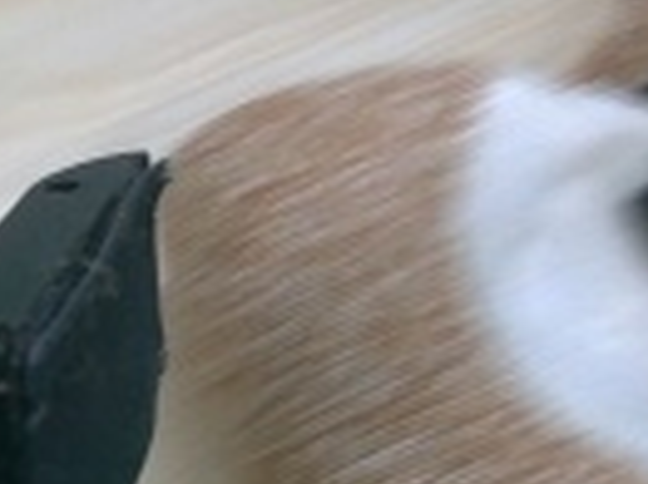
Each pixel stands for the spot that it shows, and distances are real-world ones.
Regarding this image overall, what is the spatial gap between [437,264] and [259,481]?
0.130 feet

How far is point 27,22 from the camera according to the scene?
8.27 inches

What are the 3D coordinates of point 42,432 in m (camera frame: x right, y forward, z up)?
(-0.018, 0.072, -0.012)

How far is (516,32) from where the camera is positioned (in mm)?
247

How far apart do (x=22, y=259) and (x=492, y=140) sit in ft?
0.317

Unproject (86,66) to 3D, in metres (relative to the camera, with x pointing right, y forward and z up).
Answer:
(-0.046, 0.209, 0.034)

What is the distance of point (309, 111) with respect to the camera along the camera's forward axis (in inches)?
6.48

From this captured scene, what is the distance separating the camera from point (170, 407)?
0.615 feet

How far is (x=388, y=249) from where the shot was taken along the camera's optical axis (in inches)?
6.14

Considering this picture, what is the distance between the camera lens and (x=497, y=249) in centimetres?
15.8

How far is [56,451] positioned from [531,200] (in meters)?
0.105

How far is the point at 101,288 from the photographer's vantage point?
0.084 m

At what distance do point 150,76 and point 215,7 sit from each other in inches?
0.91

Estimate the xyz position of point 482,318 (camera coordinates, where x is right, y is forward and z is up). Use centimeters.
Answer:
(2.3, 15.3, -1.1)

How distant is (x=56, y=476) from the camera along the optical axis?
75 mm

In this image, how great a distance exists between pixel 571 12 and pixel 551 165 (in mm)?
100

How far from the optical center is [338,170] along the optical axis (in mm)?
160
